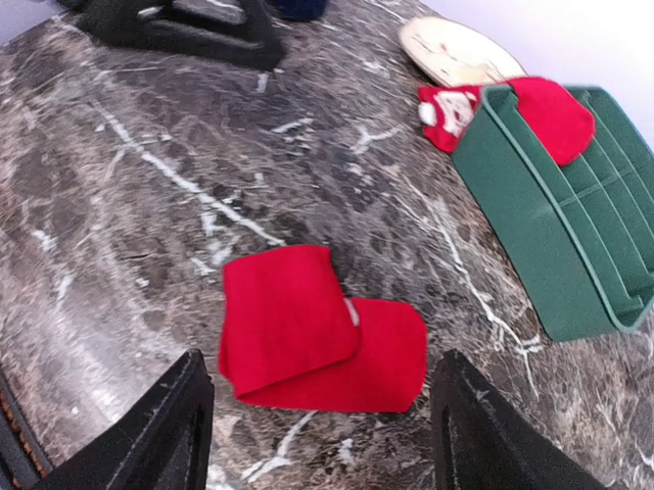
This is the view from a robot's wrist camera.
forward distance from the gripper tips along the gripper's pointing direction to the green compartment tray near column 552, row 214 ... 0.147 meters
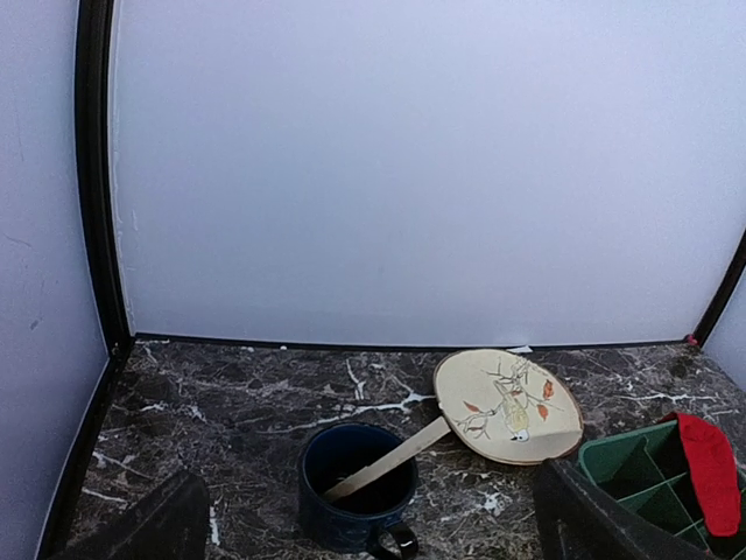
forward distance from the gripper tips along the gripper's pointing direction to the mug near column 356, row 490 ... 0.139 meters
